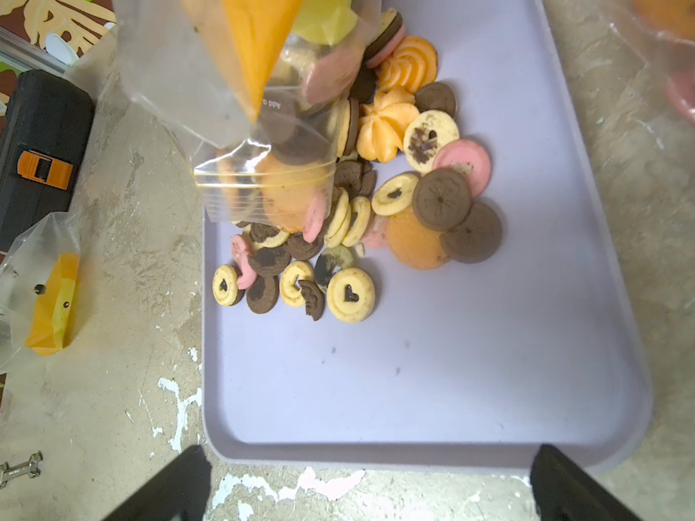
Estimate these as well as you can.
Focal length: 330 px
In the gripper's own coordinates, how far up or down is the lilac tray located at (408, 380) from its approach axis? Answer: 41 millimetres down
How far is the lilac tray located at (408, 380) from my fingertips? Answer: around 89 millimetres
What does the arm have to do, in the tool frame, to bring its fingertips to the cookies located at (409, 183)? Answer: 22 millimetres right, 48 millimetres up, 126 millimetres forward
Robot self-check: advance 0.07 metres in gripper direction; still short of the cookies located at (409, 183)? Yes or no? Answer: yes
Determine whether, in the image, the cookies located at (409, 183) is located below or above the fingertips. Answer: above
